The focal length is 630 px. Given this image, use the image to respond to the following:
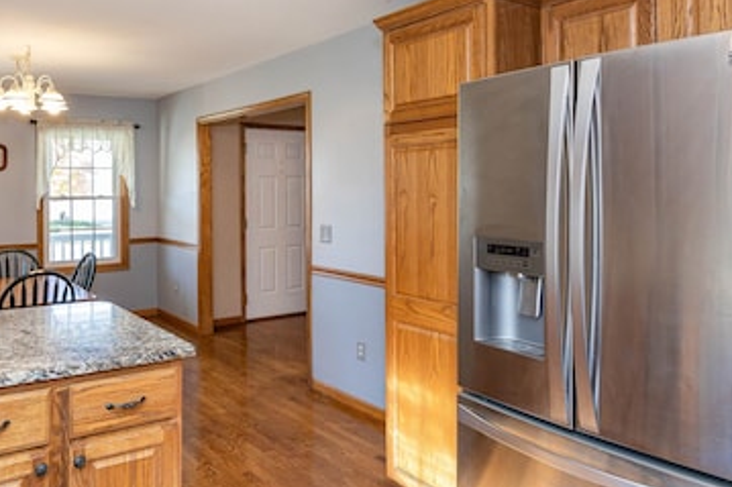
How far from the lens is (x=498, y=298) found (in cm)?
223

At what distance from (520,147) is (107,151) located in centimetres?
522

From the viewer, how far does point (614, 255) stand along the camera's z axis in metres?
1.84

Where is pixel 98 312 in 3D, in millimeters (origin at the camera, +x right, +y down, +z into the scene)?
(-1046, 272, 2339)

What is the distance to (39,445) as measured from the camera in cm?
162

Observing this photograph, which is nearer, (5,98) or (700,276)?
(700,276)

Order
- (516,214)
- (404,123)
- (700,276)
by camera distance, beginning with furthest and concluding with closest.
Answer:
(404,123)
(516,214)
(700,276)

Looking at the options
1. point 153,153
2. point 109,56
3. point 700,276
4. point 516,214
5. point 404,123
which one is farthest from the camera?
point 153,153

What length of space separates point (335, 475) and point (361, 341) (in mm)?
1036

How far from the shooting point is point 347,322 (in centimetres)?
410

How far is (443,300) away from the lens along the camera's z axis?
267 centimetres

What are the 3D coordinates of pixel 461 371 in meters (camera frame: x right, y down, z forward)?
(0.32, 0.45, 2.29)

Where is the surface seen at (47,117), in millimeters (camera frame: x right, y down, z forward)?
(-3087, -1226, 5672)

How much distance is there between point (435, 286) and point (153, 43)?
8.74ft

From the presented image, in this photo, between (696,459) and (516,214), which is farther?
(516,214)

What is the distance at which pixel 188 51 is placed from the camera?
434 cm

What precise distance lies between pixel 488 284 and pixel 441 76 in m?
0.92

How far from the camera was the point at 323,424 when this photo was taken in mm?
3755

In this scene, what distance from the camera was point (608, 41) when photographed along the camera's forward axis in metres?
2.40

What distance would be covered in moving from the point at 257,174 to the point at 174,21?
2.83 metres

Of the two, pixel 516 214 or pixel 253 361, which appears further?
pixel 253 361

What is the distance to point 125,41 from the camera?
396cm

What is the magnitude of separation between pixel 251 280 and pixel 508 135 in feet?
15.1
